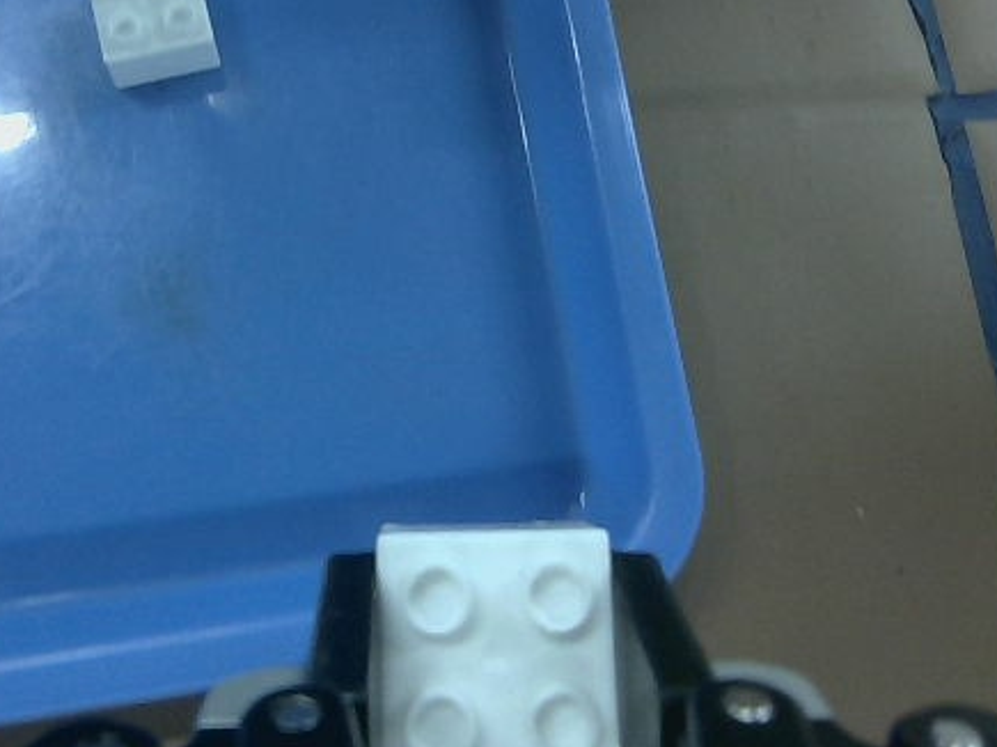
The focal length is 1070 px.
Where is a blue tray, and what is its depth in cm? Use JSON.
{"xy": [53, 356], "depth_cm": 30.1}
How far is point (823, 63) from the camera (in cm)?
34.2
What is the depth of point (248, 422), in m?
0.300
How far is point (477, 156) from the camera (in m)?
0.326
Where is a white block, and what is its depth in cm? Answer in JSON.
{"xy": [150, 12], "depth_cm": 30.9}
